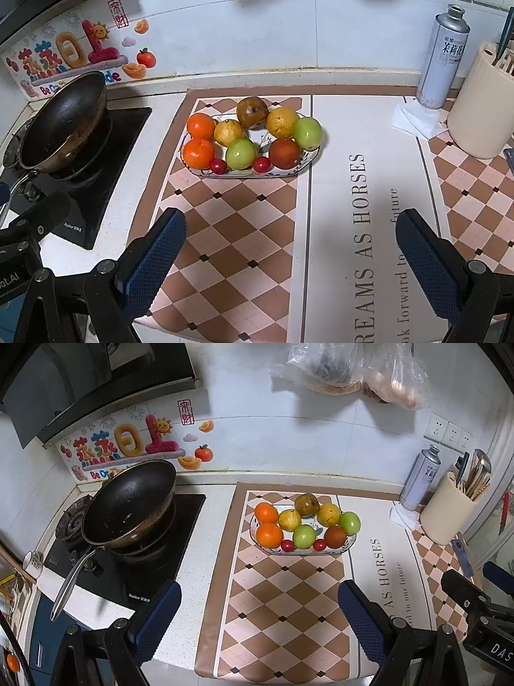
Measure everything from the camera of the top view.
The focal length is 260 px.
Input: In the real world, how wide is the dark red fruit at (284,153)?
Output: Width-wise, the dark red fruit at (284,153) comes in at 5.5cm.
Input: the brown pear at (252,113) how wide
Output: Measured across, the brown pear at (252,113) comes to 6.0cm.
